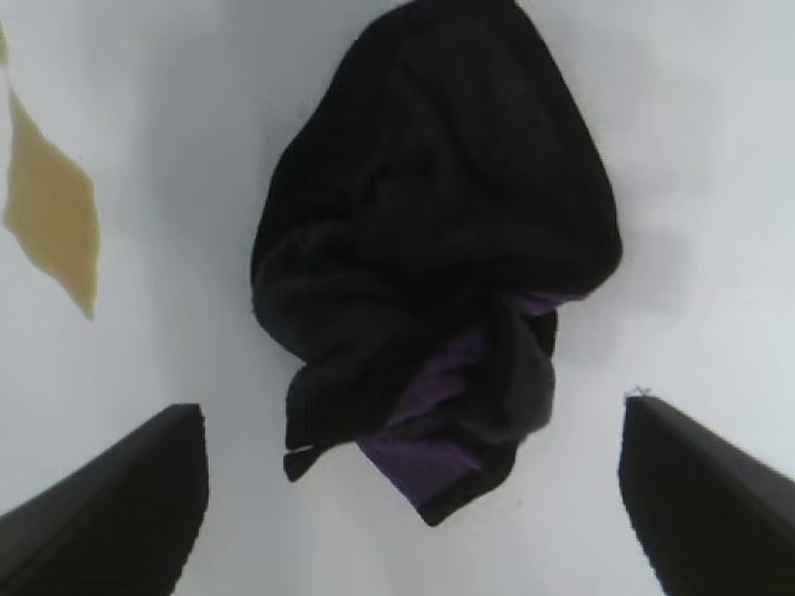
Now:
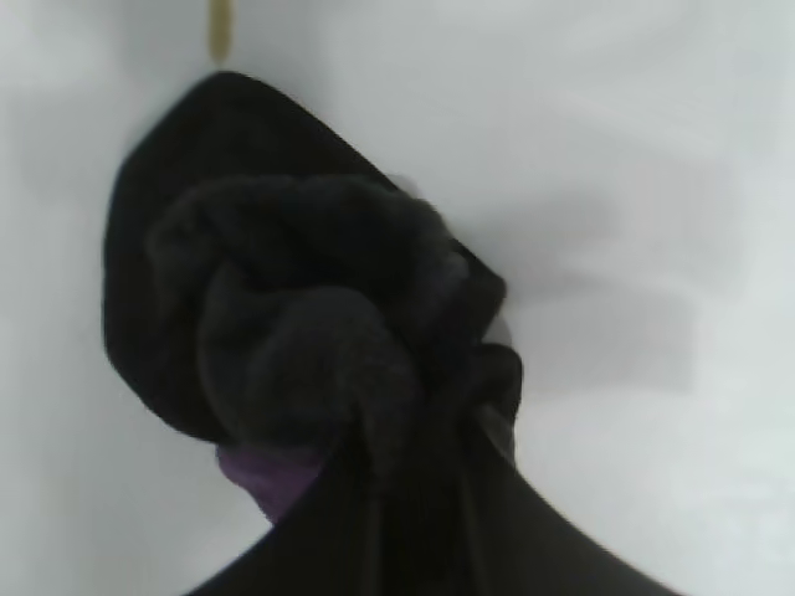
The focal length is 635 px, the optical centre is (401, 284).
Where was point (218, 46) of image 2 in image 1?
out of view
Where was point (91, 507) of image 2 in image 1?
[23, 400]
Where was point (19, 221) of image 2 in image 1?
out of view
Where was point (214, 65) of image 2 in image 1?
out of view
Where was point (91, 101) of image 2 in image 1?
out of view
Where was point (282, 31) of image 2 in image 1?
out of view
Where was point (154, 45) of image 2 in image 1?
out of view
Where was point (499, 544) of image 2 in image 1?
on the gripper
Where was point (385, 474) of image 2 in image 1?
on the gripper
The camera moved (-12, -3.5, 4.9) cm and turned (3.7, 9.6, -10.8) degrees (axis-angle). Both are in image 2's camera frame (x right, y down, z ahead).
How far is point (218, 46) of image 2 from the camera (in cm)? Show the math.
Same point in image 1: out of view, so can't triangulate
Estimated depth ≈ 16.4 cm
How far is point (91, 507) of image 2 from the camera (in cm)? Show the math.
Same point in image 1: (23, 400)
Lens distortion: small
Without the rotation = (23, 400) rotated by (-3.7, -9.6, 10.8) degrees = (-166, 366)
Shift in x = -166 - 91 = -257 px
Pixels from centre = -166 - 401 = -567 px
Depth = (focal length · move right - pixels from centre · move ahead) / shift = (635 · (-12) - (-567) · 4.9) / (-257) = (-7620 - (-2778.3)) / (-257) = -4841.7 / (-257) = 18.8 cm
